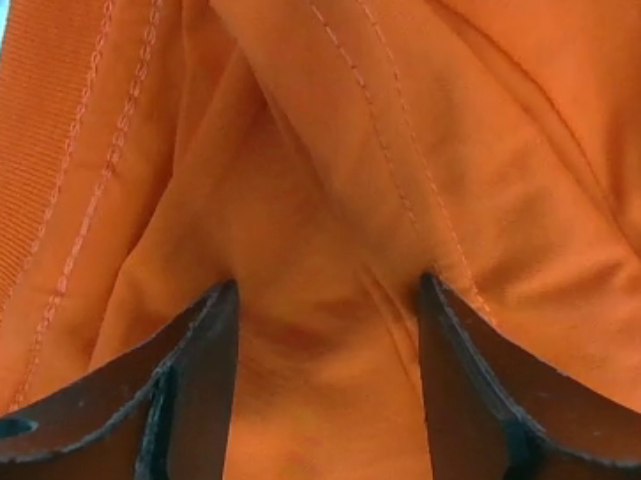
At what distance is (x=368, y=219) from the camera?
13.6 centimetres

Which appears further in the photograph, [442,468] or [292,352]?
[292,352]

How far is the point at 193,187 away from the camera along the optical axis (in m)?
0.137

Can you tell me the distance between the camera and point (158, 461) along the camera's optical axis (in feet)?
0.274

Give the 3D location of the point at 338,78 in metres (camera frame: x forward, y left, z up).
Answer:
(0.125, -0.003, 0.029)

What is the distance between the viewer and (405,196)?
0.134 metres

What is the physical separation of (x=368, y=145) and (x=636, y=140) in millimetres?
55

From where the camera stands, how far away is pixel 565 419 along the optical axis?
79 mm

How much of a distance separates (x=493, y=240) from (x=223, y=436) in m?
0.065

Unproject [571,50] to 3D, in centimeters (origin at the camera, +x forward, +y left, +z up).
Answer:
(13.2, -4.9, 3.7)

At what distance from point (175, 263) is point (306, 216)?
29mm

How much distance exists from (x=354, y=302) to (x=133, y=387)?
67 mm

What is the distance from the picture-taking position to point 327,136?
0.129 m

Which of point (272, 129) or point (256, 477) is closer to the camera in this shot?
point (272, 129)

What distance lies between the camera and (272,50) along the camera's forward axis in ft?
0.407

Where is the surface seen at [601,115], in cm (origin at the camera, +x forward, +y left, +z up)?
(13.7, -5.6, 2.5)

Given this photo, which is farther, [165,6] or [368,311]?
[368,311]

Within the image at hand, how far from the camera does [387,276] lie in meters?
0.143

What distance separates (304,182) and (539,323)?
2.33 inches

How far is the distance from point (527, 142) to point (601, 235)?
2.7 centimetres

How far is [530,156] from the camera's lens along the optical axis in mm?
136
